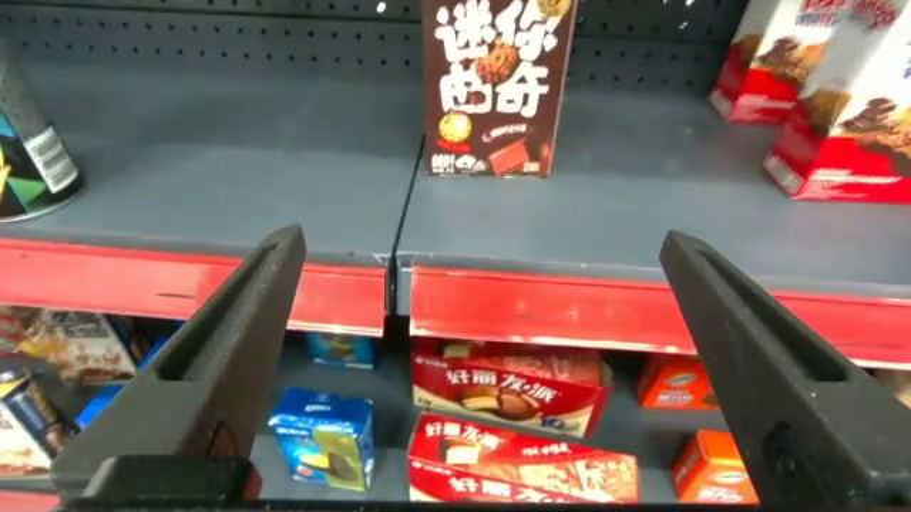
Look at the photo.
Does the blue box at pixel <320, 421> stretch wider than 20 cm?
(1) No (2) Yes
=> 1
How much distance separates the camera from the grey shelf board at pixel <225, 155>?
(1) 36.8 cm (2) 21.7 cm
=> 1
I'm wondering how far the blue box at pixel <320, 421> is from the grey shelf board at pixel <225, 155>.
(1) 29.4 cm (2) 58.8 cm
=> 1
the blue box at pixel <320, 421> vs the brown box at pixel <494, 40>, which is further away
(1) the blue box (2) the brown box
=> 1
